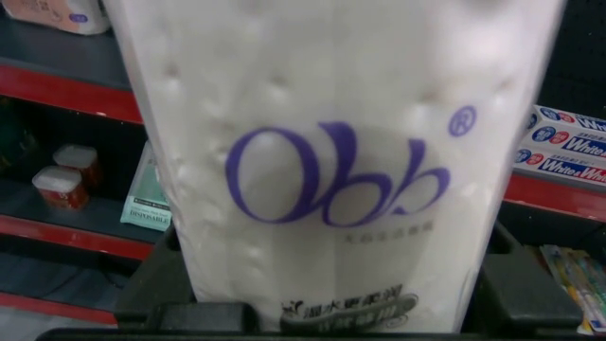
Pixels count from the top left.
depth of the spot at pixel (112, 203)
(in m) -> 0.774 m
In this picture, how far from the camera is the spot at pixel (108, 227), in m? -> 0.732 m
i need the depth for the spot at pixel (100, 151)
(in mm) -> 816 mm
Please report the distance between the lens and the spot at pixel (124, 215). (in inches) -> 28.9 in
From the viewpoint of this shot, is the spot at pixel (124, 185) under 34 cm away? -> no
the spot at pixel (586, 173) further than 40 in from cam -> no
